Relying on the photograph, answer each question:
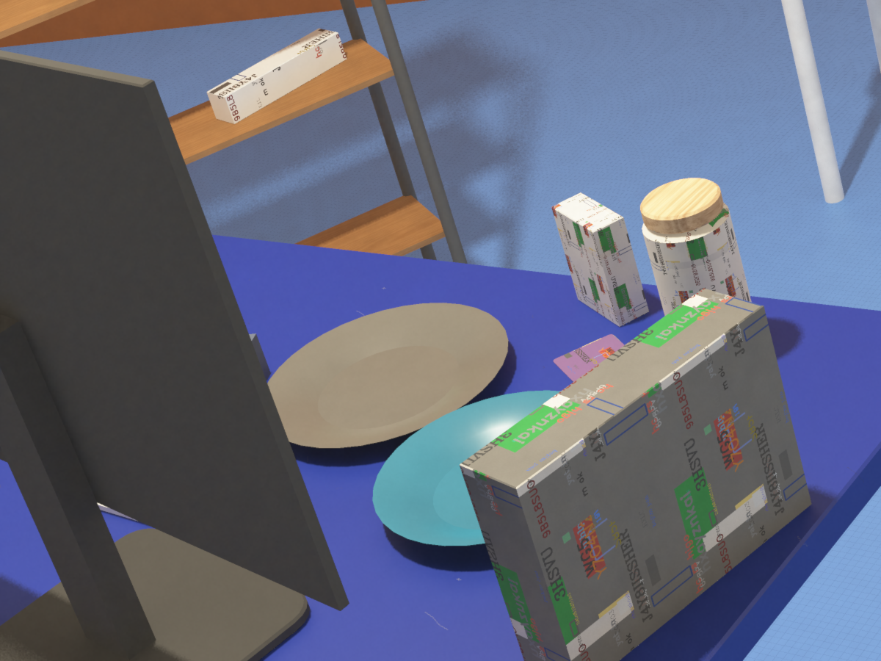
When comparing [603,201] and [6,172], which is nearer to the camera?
[6,172]

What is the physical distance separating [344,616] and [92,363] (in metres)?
0.280

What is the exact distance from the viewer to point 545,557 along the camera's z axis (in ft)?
4.522

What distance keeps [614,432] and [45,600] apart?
20.19 inches

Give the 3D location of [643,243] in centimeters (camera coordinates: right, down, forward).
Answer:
(29.9, -12.8, 329.7)

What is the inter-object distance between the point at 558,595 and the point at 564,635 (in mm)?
29

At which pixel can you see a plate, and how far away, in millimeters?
(387,374), 1838 millimeters

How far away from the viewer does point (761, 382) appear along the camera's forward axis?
1468 mm

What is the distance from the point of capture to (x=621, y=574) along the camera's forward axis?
56.09 inches

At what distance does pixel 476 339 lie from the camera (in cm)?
182.9

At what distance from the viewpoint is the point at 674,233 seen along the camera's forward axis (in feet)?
5.431

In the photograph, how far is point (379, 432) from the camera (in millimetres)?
1746

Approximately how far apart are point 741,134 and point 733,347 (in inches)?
83.26

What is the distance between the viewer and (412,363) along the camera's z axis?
1841 mm

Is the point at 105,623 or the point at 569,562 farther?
the point at 105,623

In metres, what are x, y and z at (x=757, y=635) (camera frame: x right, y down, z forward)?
(0.207, 0.199, 1.464)

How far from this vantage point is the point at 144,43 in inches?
182.81

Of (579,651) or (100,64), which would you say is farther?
(100,64)
